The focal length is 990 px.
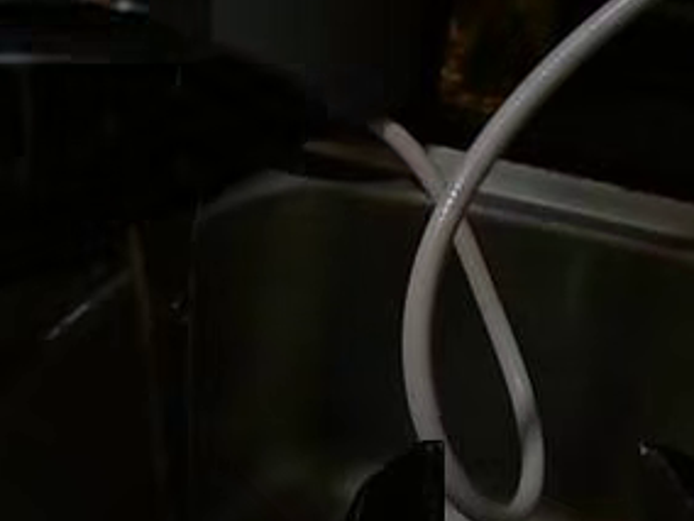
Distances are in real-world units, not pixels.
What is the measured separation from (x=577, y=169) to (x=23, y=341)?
0.847 ft

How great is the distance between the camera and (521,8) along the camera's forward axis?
0.471 meters

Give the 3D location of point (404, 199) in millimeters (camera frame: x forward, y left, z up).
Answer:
(464, -28, 29)

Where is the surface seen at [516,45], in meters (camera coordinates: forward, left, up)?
(0.480, -0.084, 0.105)

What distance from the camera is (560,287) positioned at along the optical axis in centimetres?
44.9

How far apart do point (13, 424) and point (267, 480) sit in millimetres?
196

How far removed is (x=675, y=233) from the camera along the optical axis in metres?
0.432

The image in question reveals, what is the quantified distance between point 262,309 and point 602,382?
16.5cm

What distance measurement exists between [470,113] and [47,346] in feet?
0.800

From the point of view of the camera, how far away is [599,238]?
43.9 cm

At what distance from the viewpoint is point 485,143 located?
0.360 m

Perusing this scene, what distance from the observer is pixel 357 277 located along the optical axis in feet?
1.549

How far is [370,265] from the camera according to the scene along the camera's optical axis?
470mm

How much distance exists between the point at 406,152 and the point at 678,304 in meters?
0.143

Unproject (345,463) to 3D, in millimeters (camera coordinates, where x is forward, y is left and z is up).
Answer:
(511, 0, -106)

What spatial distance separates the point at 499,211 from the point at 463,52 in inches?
3.55

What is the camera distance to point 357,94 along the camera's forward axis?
469 mm

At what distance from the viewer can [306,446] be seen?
509mm
